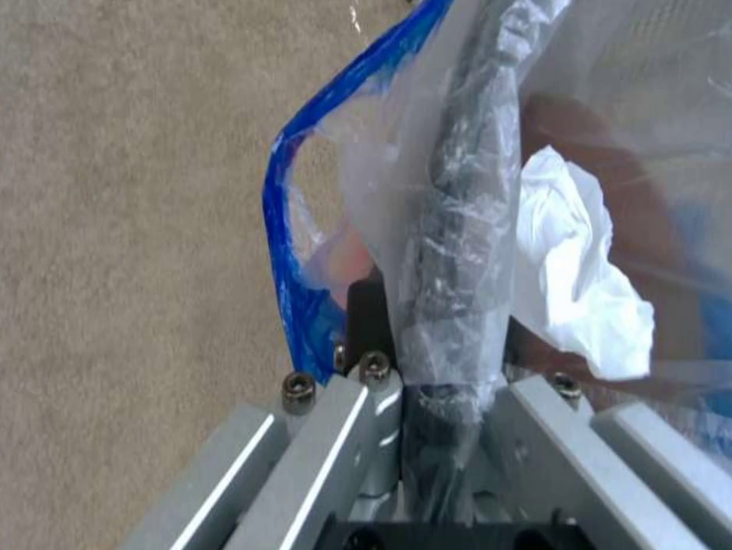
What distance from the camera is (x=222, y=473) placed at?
0.07 m

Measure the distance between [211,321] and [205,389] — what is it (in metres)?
0.05

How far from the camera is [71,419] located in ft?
1.18

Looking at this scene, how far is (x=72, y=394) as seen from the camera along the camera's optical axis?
14.26 inches

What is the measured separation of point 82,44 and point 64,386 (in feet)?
0.88

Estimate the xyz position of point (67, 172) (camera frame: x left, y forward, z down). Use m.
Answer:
(0.304, 0.384, -0.079)

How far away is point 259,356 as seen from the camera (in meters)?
0.41

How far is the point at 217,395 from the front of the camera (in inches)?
15.51

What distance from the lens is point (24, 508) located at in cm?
34.3

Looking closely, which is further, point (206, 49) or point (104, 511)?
point (206, 49)

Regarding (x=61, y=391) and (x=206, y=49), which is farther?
(x=206, y=49)

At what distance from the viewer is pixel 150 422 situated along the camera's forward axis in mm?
376

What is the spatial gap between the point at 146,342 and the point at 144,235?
0.275ft

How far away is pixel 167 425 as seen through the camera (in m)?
0.38

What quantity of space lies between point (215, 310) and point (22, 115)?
23.8 centimetres

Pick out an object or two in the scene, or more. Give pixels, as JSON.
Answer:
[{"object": "crumpled white tissue", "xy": [579, 282]}]

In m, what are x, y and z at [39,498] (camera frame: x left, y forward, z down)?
(0.299, 0.346, 0.154)
